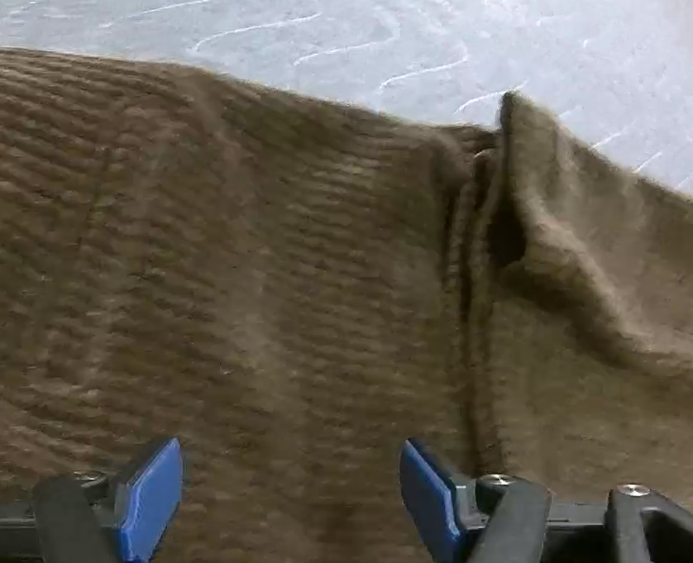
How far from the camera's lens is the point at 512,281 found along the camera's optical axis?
26.6 centimetres

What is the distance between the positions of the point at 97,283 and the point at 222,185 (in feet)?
0.210

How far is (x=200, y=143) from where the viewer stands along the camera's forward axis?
222mm

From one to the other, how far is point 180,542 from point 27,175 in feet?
0.410

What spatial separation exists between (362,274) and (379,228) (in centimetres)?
2.3

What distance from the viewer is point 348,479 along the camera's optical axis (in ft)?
0.686

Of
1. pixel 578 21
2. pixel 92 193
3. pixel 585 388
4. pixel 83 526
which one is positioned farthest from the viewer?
pixel 578 21

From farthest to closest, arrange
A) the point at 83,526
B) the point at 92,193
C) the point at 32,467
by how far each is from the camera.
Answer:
the point at 92,193 > the point at 32,467 > the point at 83,526

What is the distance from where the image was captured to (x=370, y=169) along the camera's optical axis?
0.871 feet

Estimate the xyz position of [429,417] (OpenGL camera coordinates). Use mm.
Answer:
(33, -53, -235)

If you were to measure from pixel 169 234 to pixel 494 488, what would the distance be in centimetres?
14.5

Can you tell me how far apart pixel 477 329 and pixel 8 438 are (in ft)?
0.609

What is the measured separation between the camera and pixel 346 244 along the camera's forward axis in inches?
9.83

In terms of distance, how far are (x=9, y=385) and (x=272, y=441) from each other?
8.9 centimetres

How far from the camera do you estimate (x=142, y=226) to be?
0.199 m

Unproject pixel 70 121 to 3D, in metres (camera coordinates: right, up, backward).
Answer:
(-0.093, 0.055, -0.189)

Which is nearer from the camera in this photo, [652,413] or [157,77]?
[157,77]

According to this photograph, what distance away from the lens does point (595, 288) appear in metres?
0.269

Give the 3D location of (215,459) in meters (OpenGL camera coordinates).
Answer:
(-0.042, -0.057, -0.188)

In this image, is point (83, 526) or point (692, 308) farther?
point (692, 308)

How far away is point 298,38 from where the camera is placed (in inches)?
13.64

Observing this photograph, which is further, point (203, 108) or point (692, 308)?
point (692, 308)

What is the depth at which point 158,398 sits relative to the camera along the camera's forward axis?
185mm
